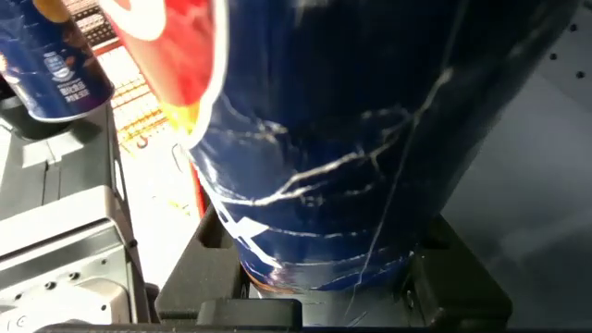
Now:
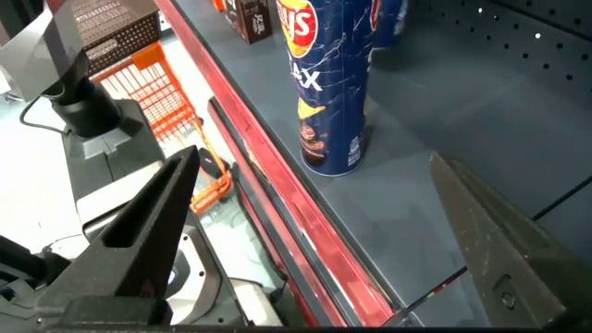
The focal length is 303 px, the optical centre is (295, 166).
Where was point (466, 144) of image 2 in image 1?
[546, 306]
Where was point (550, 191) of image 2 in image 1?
out of view
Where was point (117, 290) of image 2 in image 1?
on the gripper
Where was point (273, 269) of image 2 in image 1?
hidden
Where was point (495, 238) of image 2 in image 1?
on the gripper
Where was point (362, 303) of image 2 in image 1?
out of view
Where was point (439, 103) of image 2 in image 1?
[503, 202]
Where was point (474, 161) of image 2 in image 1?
out of view
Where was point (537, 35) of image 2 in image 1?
out of view
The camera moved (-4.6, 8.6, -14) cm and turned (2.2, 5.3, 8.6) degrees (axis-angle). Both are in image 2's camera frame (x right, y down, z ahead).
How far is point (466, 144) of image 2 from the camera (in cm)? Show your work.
Match in image 1: (546, 306)
Lens distortion: small
With the camera's turn undone = (546, 306) rotated by (-2.2, -5.3, -8.6) degrees = (523, 275)
Parallax in y = 275 - 144 = 131 px
Pixels from centre = 275 - 166 = 109 px
Depth = (focal length · move down - pixels from centre · move ahead) / parallax = (303 · 8.6 - 109 · (-14)) / 131 = (2605.8 - (-1526)) / 131 = 4131.8 / 131 = 31.5 cm
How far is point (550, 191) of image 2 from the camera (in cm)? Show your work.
Match in image 1: out of view, so can't triangulate
Estimated depth ≈ 27.5 cm
